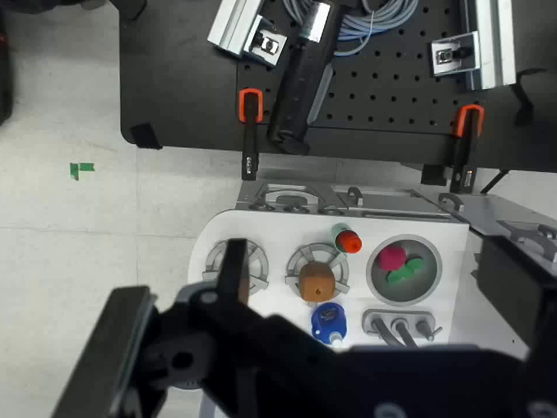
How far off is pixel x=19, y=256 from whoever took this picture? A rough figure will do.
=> That's 1373 millimetres.
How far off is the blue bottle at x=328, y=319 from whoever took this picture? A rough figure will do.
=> That's 889 millimetres.
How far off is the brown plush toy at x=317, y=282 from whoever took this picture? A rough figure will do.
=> That's 846 millimetres.
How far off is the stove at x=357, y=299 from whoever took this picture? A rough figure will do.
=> That's 922 millimetres.
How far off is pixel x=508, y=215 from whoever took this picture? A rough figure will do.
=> That's 980 millimetres.
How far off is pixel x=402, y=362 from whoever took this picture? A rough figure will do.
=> That's 92 millimetres.
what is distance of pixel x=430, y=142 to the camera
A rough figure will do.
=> The camera is 540 millimetres from pixel x=430, y=142.
